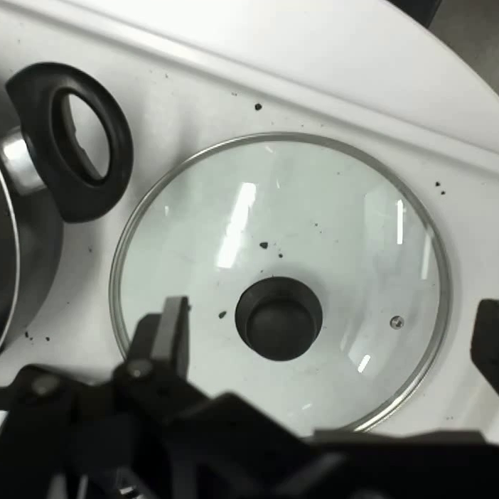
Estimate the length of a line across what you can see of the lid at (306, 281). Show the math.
True span ≈ 24.7 cm
Opposite edges: (138, 205), (442, 342)
Span in the image = √((442 − 138)² + (342 − 205)²) = 333 px
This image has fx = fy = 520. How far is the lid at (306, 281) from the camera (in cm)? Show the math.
Depth = focal length × true span / span in the image = 520 × 24.7 / 333 = 38.6 cm
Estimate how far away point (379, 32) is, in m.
0.341
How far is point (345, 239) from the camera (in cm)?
37.3
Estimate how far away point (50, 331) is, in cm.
40.7
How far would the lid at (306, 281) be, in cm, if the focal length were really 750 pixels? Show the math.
Depth = focal length × true span / span in the image = 750 × 24.7 / 333 = 55.6 cm
